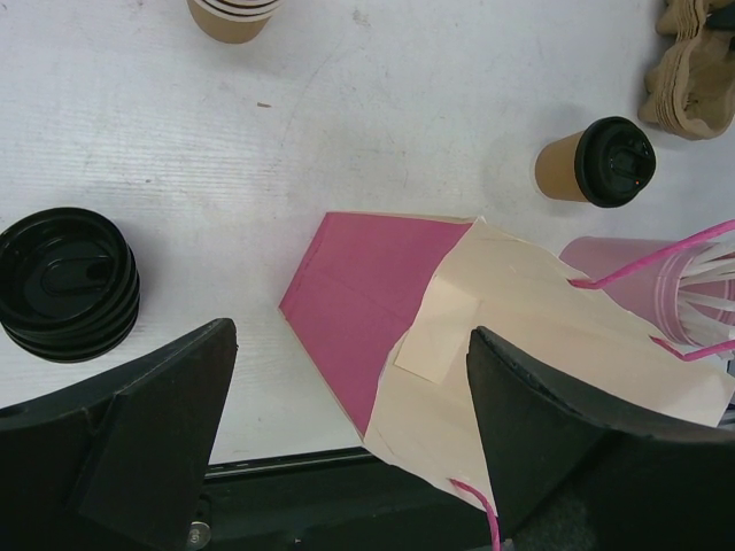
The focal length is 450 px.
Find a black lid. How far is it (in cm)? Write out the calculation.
Pixel: (616, 157)
Endpoints: (582, 191), (642, 131)
Span in pixels = √((642 - 582)² + (191 - 131)²) = 85 px
Real span ≈ 8.5 cm
Distance from the camera = focal length · real span / span in pixels = 450 · 8.5 / 85 = 45.0 cm
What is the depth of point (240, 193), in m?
0.419
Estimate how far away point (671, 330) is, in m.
0.427
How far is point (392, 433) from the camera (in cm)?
19.9
